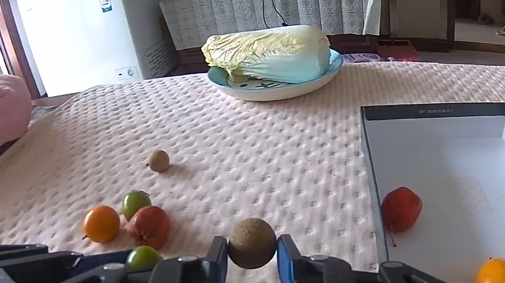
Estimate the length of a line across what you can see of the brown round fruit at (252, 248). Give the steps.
True span ≈ 2.2 cm
Edges: (252, 218), (252, 269)
Span in pixels = 269 - 218 = 51 px
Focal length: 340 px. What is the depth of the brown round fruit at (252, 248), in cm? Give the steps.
Distance = focal length × true span / span in pixels = 340 × 2.2 / 51 = 14.7 cm
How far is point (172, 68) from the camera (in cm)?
212.5
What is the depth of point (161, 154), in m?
0.350
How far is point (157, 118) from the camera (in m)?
0.473
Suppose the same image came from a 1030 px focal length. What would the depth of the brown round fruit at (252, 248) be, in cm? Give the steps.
Distance = focal length × true span / span in pixels = 1030 × 2.2 / 51 = 44.4 cm
